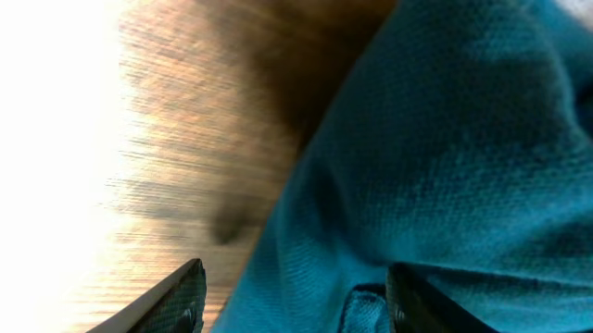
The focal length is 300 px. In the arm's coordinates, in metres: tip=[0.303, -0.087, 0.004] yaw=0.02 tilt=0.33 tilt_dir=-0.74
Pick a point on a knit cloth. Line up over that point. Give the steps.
Knit cloth: at (439, 185)
Going straight down, the gripper lands at: (293, 270)
Gap right in the picture ≈ 0.035 m
Gap up in the picture ≈ 0.037 m
Picture right, in the arm's axes = (cos(yaw), sin(yaw)) = (cos(0.02), sin(0.02)) = (1.000, 0.020)
Picture up, in the arm's axes = (-sin(yaw), cos(yaw)) = (-0.020, 1.000)
Move = gap right × picture right + gap up × picture up = 0.035 × (1.000, 0.020) + 0.037 × (-0.020, 1.000) = (0.034, 0.038) m
New position = tip + move = (0.303, -0.087) + (0.034, 0.038) = (0.337, -0.049) m
Distance to move = √(0.034² + 0.038²) = 0.051 m
Lined up to begin with (within 0.02 m)? 0.051 ≥ 0.02, so no
